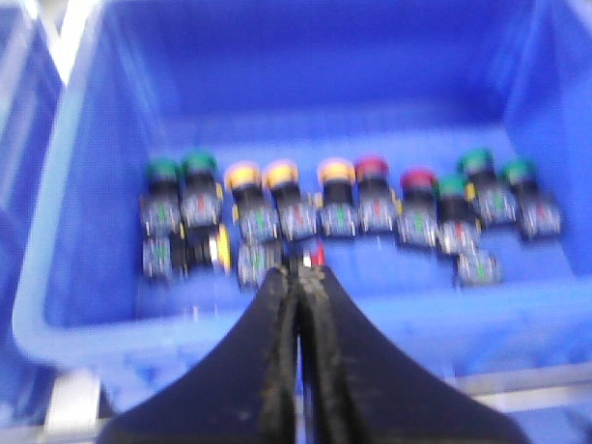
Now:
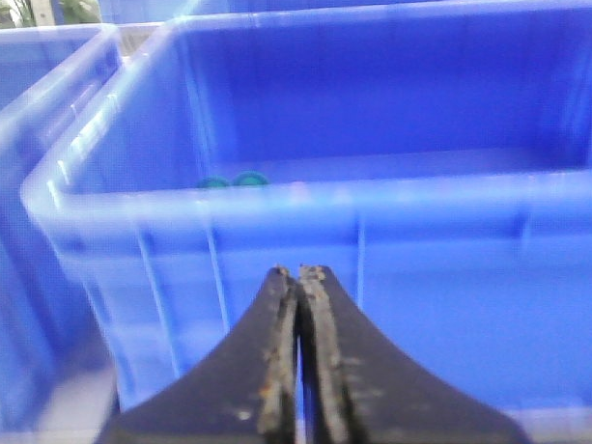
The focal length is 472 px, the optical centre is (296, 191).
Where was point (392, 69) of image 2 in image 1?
[332, 35]
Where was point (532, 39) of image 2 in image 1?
[468, 7]
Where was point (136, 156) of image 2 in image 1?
[90, 197]
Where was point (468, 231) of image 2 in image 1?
hidden
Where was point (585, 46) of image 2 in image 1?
[517, 16]
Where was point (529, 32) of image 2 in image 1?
[466, 1]
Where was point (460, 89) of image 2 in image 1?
[396, 51]
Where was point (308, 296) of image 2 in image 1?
on the gripper
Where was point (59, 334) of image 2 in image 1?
hidden
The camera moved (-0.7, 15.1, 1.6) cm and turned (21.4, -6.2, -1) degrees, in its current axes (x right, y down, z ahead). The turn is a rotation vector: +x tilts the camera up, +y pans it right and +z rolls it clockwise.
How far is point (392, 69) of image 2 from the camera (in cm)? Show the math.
Match in image 1: (332, 35)
Lens distortion: small
Without the rotation = (332, 35) rotated by (-21.4, 6.2, 1) degrees = (383, 217)
Parallax in y = 217 - 69 = 148 px
Pixels from centre = 217 - 191 = 26 px
Depth = (focal length × move down - pixels from centre × move ahead) / parallax = (472 × 15.1 - 26 × 1.6) / 148 = (7127.2 - 41.6) / 148 = 7085.6 / 148 = 47.9 cm
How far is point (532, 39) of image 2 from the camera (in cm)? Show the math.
Match in image 1: (468, 7)
Lens distortion: small
Without the rotation = (468, 7) rotated by (-21.4, 6.2, 1) degrees = (516, 191)
Parallax in y = 191 - 39 = 152 px
Pixels from centre = 191 - 191 = 0 px
Depth = (focal length × move down - pixels from centre × move ahead) / parallax = (472 × 15.1 - 0 × 1.6) / 152 = (7127.2 - 0) / 152 = 7127.2 / 152 = 46.9 cm
